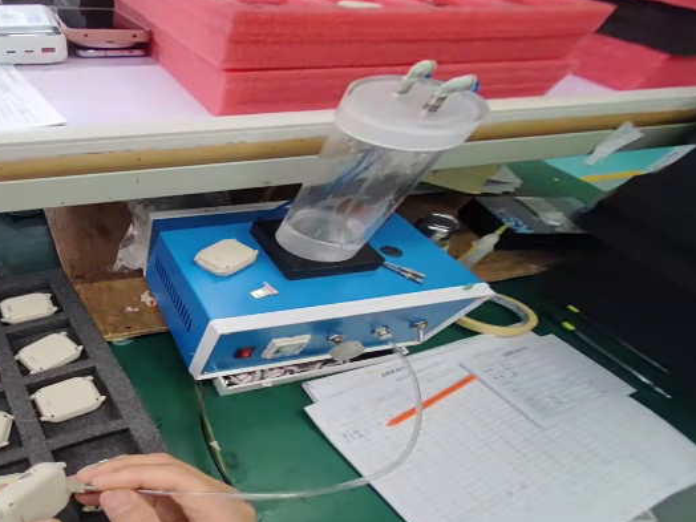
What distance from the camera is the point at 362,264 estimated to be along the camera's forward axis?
1.372 ft

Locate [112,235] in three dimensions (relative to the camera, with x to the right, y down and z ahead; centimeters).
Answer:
(-28.3, -5.7, 51.7)

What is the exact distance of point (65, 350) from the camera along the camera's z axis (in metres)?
0.288

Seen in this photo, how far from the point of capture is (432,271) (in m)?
0.448

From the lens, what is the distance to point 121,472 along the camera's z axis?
0.183 metres

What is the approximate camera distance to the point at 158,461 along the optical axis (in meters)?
0.203

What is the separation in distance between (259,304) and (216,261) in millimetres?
57

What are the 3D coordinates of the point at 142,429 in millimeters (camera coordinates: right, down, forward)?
(-127, 153, 260)

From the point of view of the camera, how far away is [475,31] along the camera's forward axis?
42.7 cm

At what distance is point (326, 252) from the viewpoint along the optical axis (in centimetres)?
40.1

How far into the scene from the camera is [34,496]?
0.156 m

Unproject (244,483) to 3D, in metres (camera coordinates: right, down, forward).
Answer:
(-0.068, 0.240, 0.330)

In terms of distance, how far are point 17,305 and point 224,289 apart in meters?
0.189

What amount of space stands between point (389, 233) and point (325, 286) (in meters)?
0.118

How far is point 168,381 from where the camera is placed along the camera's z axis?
0.383 meters
